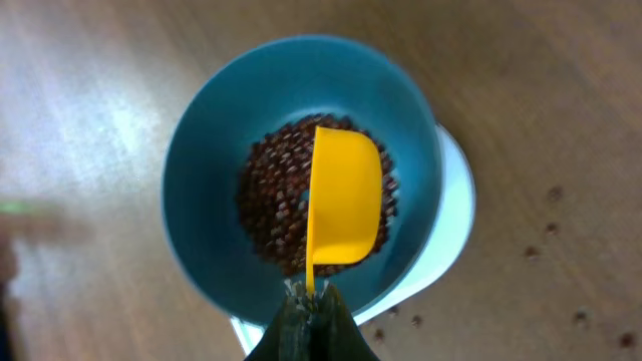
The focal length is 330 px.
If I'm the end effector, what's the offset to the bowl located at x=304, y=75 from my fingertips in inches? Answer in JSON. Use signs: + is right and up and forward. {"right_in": -0.4, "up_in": 1.7, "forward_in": 6.1}
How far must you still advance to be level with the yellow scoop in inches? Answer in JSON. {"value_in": 2.4}
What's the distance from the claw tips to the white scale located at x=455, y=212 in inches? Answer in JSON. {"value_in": 6.0}
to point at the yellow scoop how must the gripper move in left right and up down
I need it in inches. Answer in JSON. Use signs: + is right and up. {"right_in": 0.5, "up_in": 1.0}
